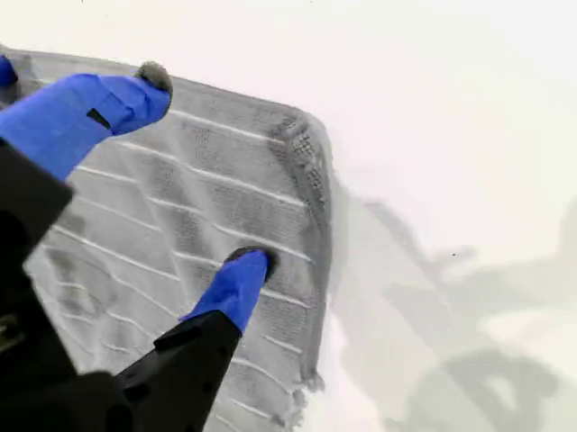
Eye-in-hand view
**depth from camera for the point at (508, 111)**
I'd say 148 millimeters.

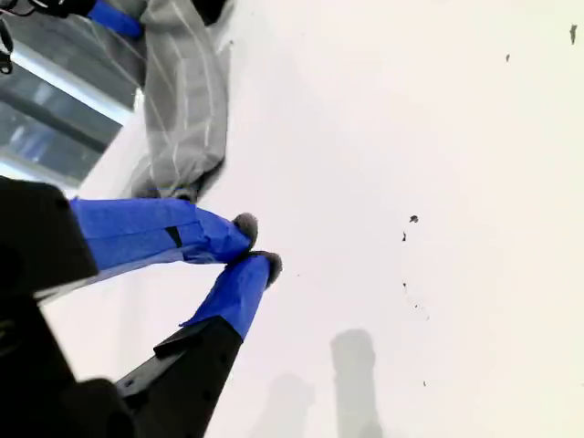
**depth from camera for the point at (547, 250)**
I'd say 139 millimeters.

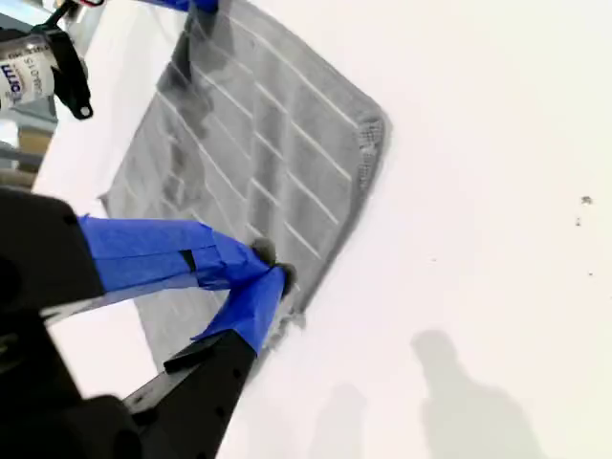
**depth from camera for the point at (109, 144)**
I'd say 632 millimeters.

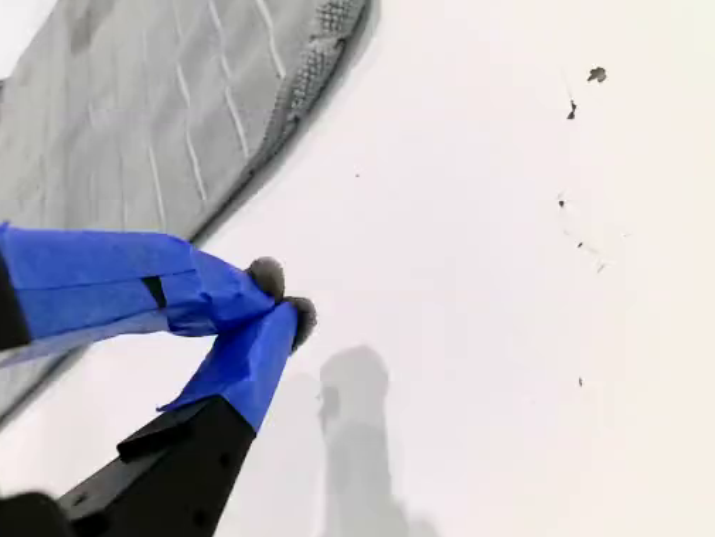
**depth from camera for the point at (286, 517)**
I'd say 170 millimeters.

